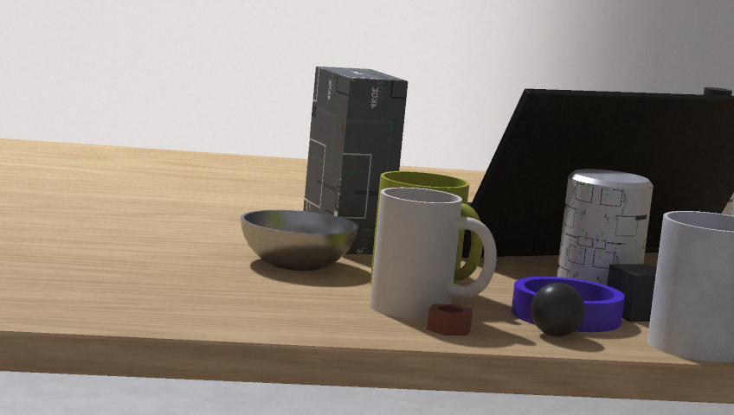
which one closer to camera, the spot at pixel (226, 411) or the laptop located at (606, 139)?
laptop located at (606, 139)
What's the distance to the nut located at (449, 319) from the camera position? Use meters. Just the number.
1.27
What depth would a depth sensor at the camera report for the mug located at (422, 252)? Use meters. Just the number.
1.31
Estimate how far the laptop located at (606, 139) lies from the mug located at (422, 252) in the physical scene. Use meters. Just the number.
0.31
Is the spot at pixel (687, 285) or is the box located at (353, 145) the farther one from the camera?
box located at (353, 145)
